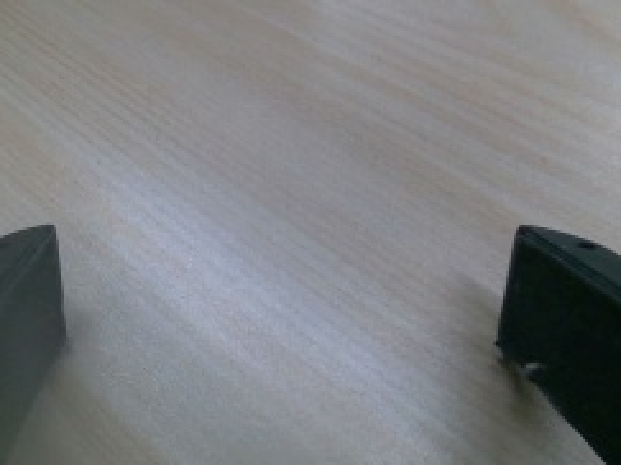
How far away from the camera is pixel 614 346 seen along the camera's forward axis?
0.07m

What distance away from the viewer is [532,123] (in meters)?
0.14

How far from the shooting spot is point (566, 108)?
0.459ft

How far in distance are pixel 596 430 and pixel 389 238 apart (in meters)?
0.05

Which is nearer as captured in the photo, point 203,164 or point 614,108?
point 203,164

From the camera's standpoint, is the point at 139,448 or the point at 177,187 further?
the point at 177,187

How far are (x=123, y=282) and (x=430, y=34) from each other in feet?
0.33

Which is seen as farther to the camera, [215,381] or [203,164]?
[203,164]

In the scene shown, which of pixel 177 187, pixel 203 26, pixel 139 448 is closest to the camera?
pixel 139 448

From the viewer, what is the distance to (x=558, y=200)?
12.7 cm

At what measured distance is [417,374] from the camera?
0.10 metres

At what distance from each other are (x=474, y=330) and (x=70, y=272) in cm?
7.9

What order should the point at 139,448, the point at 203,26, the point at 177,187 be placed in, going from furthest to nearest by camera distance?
the point at 203,26
the point at 177,187
the point at 139,448

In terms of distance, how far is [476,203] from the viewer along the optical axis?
124mm

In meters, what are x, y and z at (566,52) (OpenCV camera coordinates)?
(0.063, -0.046, 0.149)

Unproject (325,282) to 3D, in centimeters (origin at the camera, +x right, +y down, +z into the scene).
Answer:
(0.3, 1.0, 11.1)

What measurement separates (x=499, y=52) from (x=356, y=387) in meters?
0.09

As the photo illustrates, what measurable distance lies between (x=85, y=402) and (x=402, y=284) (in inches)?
2.51

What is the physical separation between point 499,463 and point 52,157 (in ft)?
0.35

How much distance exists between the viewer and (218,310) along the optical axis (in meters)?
0.11

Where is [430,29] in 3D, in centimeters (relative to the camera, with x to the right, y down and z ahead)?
(3.0, -5.2, 14.8)

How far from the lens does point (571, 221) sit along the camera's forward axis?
4.93 inches

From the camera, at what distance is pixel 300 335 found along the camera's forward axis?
10.5 centimetres
